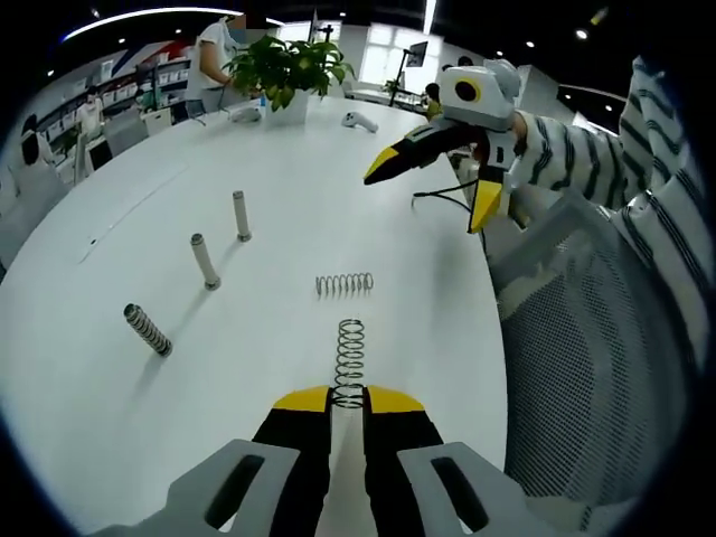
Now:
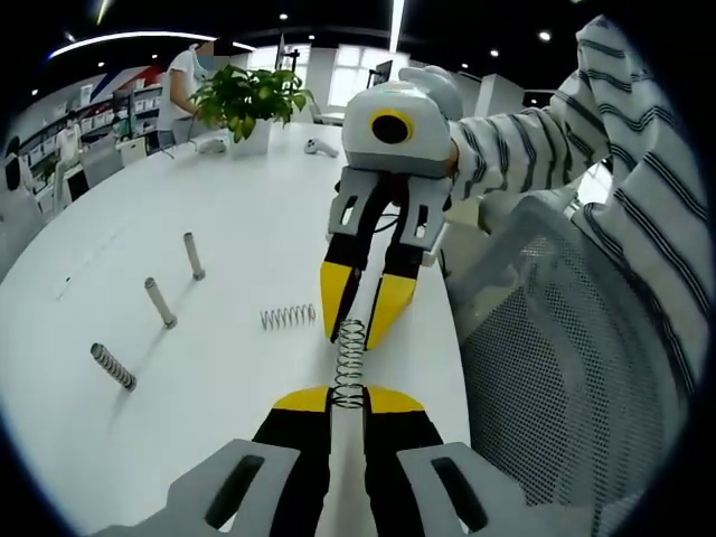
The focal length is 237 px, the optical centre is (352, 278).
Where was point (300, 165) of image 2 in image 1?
[339, 136]
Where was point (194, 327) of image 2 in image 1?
[238, 290]
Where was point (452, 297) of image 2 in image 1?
[494, 278]
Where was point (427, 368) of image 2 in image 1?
[472, 345]
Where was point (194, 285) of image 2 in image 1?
[238, 246]
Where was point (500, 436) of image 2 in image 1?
[530, 419]
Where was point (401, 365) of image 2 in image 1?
[449, 339]
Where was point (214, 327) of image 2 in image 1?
[261, 290]
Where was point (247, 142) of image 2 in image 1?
[285, 111]
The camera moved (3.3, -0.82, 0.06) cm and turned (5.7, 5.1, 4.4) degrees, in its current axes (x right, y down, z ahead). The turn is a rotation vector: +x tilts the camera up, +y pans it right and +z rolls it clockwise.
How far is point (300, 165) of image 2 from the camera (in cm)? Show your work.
Same point in image 1: (339, 136)
Lens distortion: too large to triangulate
Depth by eye ≈ 61.0 cm
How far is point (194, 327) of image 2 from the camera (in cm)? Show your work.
Same point in image 1: (238, 290)
Lens distortion: too large to triangulate
Depth by eye ≈ 19.2 cm
